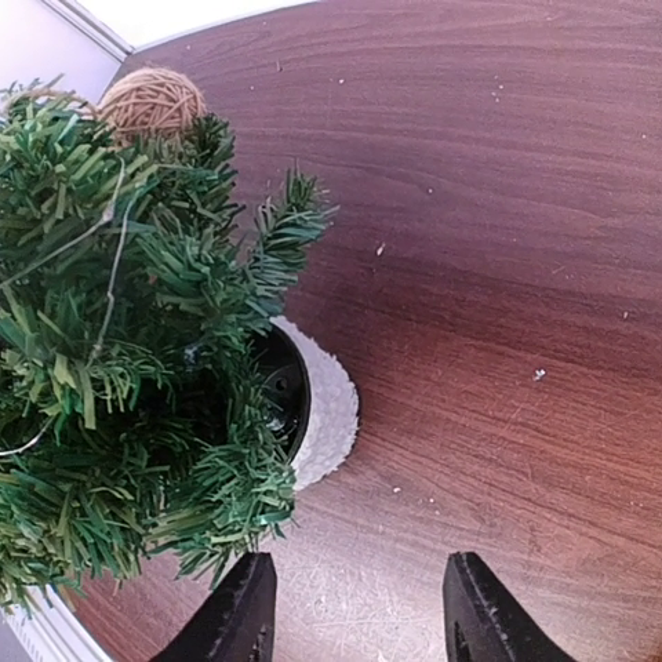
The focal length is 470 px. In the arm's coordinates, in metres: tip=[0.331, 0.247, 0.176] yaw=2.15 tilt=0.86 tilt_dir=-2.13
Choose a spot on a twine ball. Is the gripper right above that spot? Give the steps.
Twine ball: at (153, 102)
Going straight down, the gripper lands at: (494, 520)
Error right in the picture ≈ -0.081 m
Error up in the picture ≈ 0.165 m
Picture right, in the arm's axes = (cos(yaw), sin(yaw)) = (cos(2.15), sin(2.15)) = (-0.547, 0.837)
Picture up, in the arm's axes = (-sin(yaw), cos(yaw)) = (-0.837, -0.547)
Move = error right × picture right + error up × picture up = -0.081 × (-0.547, 0.837) + 0.165 × (-0.837, -0.547) = (-0.094, -0.158) m
Goal = tip + move = (0.331, 0.247) + (-0.094, -0.158) = (0.237, 0.089) m
Length of the move = √((-0.094)² + (-0.158)²) = 0.184 m
Lined up (within 0.02 m)? 0.184 ≥ 0.02, so no
